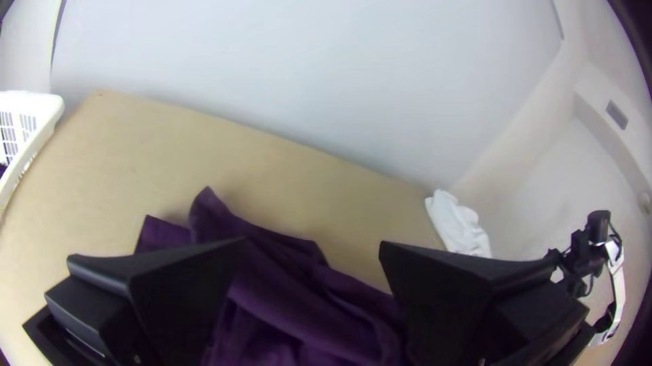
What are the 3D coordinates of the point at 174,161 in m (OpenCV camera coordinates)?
(-0.197, -0.038, 0.302)

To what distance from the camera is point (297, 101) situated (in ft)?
2.13

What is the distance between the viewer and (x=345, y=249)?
363 millimetres

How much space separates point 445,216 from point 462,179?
0.70m

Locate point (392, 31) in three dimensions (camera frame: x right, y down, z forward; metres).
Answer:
(0.233, -0.439, 0.522)

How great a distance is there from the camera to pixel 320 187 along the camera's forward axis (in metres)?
0.45

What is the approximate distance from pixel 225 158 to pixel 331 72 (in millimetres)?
410

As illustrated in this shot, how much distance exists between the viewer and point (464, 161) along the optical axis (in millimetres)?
997

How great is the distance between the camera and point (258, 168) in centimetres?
39.1

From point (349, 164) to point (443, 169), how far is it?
694mm

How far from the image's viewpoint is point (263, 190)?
14.22 inches

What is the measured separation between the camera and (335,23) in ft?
1.63

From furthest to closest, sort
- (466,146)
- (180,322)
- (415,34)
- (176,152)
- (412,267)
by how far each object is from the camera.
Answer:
1. (466,146)
2. (415,34)
3. (176,152)
4. (412,267)
5. (180,322)

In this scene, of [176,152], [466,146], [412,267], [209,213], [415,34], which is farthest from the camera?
[466,146]

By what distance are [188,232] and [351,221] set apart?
28.5cm

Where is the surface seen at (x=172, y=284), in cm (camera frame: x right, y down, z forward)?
(-3.8, 2.7, 5.4)

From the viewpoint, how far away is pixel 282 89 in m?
0.61

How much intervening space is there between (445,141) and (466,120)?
0.14m

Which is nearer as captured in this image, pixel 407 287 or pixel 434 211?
pixel 407 287

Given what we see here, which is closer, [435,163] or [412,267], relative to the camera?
[412,267]

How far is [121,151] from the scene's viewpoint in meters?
0.26

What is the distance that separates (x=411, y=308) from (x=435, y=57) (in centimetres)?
78.3

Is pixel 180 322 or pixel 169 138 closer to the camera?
pixel 180 322
